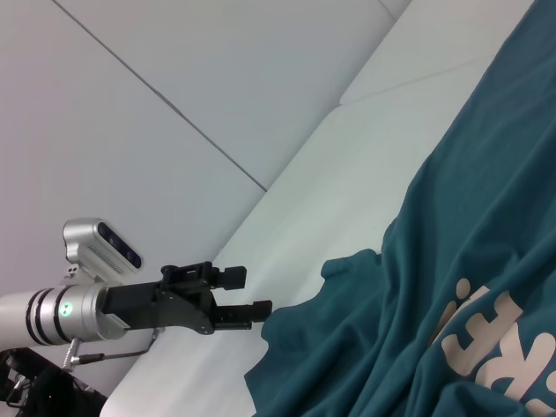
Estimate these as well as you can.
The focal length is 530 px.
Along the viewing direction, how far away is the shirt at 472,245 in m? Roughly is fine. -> about 0.35 metres
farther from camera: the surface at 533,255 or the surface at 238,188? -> the surface at 238,188
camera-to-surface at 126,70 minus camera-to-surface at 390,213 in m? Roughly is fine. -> about 0.30 metres
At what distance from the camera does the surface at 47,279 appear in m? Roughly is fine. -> about 0.78 metres
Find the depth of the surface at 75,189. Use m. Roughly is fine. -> about 0.79 metres
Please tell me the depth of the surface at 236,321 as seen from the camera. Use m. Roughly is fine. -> about 0.53 metres
